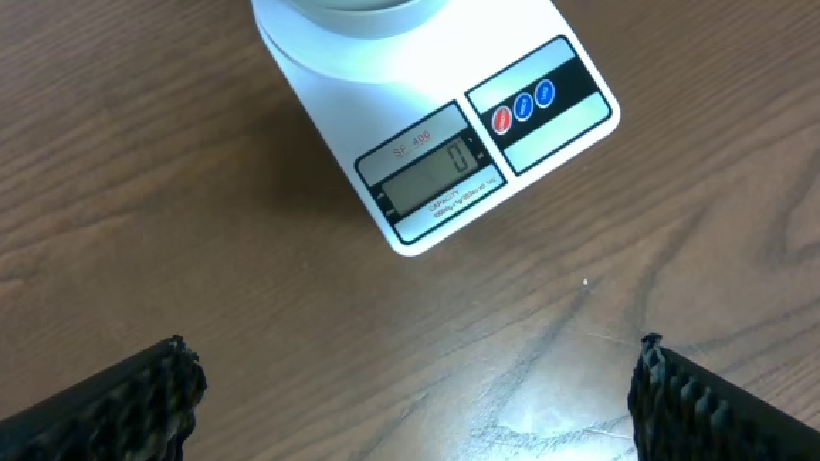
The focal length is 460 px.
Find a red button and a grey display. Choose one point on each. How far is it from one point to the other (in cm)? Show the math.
Red button: at (502, 119), depth ~ 25.7 cm
Grey display: at (449, 162), depth ~ 25.5 cm
Gap in the image plane ~ 3.9 cm
Depth gap = 25.7 - 25.5 = 0.2 cm
Distance = sqrt(gap in the image plane**2 + depth gap**2) = sqrt(3.9**2 + 0.2**2) = 3.9 cm
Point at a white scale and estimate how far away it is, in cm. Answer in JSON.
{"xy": [454, 105], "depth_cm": 25.6}
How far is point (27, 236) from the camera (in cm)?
27.3
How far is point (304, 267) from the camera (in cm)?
26.7
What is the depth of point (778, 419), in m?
0.066
